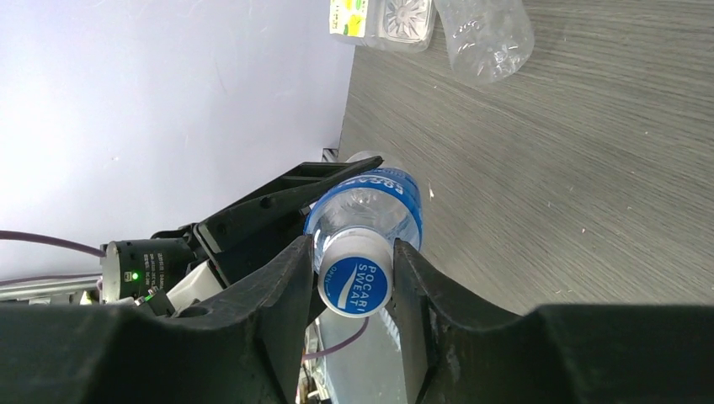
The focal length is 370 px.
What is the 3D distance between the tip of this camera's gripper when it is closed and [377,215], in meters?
0.025

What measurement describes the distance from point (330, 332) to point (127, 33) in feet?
2.250

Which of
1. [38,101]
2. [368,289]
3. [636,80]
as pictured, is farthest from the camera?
[38,101]

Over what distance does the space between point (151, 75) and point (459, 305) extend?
0.701 m

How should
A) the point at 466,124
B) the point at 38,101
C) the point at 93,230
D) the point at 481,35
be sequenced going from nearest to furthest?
1. the point at 481,35
2. the point at 466,124
3. the point at 38,101
4. the point at 93,230

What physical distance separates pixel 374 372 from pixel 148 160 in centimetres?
56.8

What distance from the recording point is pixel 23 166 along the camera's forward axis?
0.620 meters

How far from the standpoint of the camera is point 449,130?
41.1cm

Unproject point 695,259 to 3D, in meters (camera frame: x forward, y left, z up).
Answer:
(0.208, -0.194, -0.033)

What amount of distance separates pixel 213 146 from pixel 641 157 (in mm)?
682

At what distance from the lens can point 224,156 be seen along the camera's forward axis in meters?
0.737

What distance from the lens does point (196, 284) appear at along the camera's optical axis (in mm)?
233

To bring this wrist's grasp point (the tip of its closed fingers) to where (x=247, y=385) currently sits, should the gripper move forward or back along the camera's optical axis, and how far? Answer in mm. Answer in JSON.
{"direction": "back", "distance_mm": 86}

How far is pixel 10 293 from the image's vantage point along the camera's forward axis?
697 mm

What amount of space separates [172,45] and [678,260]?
0.705 m

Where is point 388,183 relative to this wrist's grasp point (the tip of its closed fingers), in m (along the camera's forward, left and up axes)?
(0.039, -0.018, 0.027)

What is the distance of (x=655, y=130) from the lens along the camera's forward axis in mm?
223

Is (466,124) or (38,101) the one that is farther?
(38,101)

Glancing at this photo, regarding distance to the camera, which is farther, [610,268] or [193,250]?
[193,250]

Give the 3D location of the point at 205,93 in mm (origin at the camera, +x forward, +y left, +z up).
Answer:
(663, 281, 202)

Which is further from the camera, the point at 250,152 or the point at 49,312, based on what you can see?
the point at 250,152

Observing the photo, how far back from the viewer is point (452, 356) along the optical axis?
0.051 metres

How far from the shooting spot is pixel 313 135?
0.783m

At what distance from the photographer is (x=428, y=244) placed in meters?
0.459

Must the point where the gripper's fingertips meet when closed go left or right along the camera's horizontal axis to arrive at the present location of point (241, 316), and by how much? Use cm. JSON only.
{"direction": "left", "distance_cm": 1.9}

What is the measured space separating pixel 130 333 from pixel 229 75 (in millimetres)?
706

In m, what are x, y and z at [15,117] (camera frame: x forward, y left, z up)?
(0.581, 0.553, 0.138)
